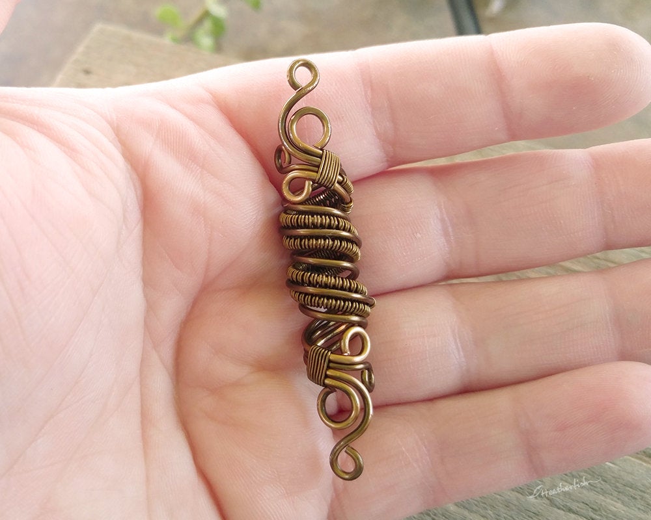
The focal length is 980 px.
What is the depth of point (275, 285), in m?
0.179
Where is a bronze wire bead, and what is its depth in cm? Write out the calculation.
Position in the image: (327, 270)
Edge pixels: (294, 62), (356, 475)
Apparent size = √((356 - 294)² + (475 - 62)²) = 418 px
Physical size ≈ 7.2 cm
Distance = focal length × physical size / apparent size = 980 × 7.2 / 418 = 16.9 cm
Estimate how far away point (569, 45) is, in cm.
17.5
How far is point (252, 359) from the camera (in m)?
0.175
